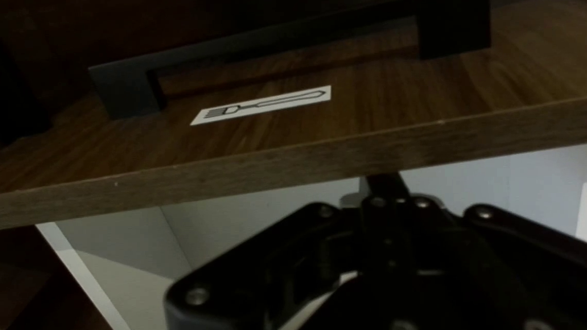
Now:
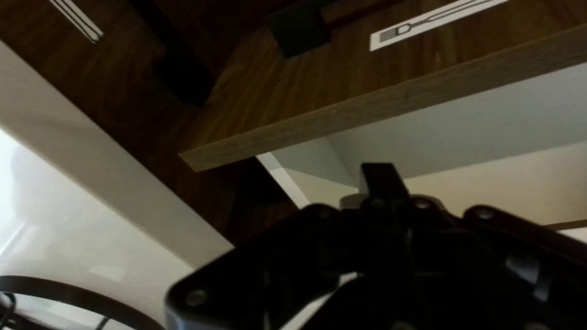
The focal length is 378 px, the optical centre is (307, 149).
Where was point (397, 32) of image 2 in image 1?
[224, 112]
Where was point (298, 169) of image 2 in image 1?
[98, 254]
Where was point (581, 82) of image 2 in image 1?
hidden
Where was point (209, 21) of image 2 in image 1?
[61, 69]
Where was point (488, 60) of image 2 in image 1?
[287, 152]
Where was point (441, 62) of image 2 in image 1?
[242, 146]
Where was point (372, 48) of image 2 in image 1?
[193, 122]
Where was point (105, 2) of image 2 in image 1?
out of view
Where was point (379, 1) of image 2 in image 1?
[228, 82]
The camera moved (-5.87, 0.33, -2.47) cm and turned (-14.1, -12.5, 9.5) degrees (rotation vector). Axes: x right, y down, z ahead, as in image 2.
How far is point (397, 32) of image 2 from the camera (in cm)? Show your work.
Match in image 1: (224, 112)
Lens distortion: small
With the camera's turn undone = (224, 112) rotated by (14.1, 12.5, -9.5) degrees = (293, 24)
Parallax in x = 293 − 397 = -104 px
Pixels from centre = 293 − 307 = -14 px
Depth = (focal length × move right − pixels from centre × move ahead) / parallax = (378 × (-5.87) − (-14) × (-2.47)) / (-104) = (-2218.86 − 34.58) / (-104) = -2253.44 / (-104) = 21.7 cm
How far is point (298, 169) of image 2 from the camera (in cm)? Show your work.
Match in image 1: (98, 254)
Lens distortion: small
With the camera's turn undone = (98, 254) rotated by (14.1, 12.5, -9.5) degrees = (212, 176)
Parallax in x = 212 − 298 = -86 px
Pixels from centre = 212 − 307 = -95 px
Depth = (focal length × move right − pixels from centre × move ahead) / parallax = (378 × (-5.87) − (-95) × (-2.47)) / (-86) = (-2218.86 − 234.65) / (-86) = -2453.51 / (-86) = 28.5 cm
